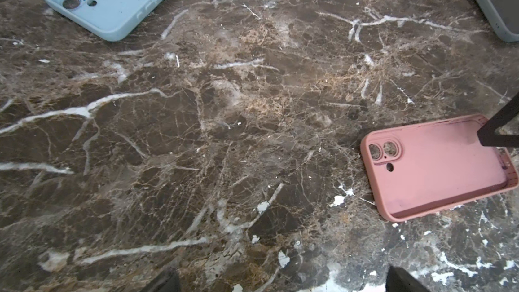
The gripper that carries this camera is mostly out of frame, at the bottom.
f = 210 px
Query: up or down, gripper frame, gripper line to the light blue case at (111, 2), how far
Use meters.
Result: Roughly 0.126 meters up.
Query: my fingertips and the pink case at (439, 167): how far apart in meters?
Result: It measures 0.186 meters.
Query: Looking at the image, does the light blue case at (111, 2) sit to the right of the end effector?
Result: no
Query: If we only count the gripper's forward direction, how far is the light blue case at (111, 2) from the fingertips in meters?
Result: Approximately 0.176 meters.
